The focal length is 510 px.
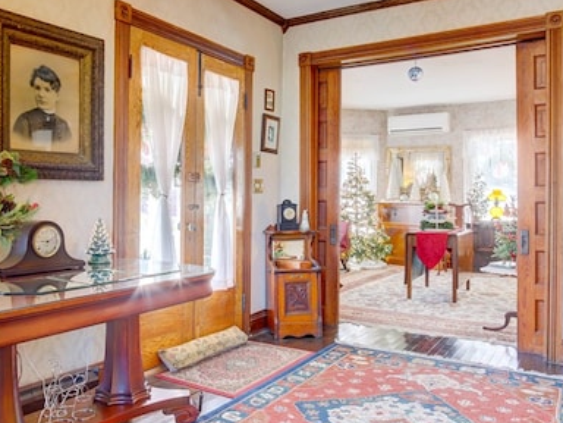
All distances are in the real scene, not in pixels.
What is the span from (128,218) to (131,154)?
0.41 meters

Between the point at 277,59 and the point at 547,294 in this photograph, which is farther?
the point at 277,59

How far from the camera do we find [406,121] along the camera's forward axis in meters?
9.40

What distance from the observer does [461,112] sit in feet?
30.3

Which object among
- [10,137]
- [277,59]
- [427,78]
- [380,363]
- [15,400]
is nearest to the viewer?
[15,400]

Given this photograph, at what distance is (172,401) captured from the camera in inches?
101

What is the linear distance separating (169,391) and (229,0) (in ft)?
10.1

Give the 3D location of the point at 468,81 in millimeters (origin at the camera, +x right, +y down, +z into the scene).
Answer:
(2677, -1878, 7508)

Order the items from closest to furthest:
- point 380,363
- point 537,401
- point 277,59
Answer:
1. point 537,401
2. point 380,363
3. point 277,59

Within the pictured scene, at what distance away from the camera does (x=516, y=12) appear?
3.98m

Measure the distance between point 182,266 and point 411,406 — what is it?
1497mm

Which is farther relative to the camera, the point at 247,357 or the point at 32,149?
the point at 247,357

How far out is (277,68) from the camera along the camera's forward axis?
488 cm

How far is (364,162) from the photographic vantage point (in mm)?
9801

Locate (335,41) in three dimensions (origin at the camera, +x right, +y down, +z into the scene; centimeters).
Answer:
(49, -156, 470)

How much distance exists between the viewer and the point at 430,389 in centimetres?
321

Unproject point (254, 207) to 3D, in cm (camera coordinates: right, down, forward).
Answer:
(-25, -4, 454)

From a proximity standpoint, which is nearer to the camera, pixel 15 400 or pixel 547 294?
pixel 15 400

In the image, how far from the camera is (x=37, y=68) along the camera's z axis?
2.66 m

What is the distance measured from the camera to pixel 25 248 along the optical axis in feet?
7.70

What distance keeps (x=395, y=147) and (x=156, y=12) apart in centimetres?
695

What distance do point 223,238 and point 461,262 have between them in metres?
5.24

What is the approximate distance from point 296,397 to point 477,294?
13.8ft
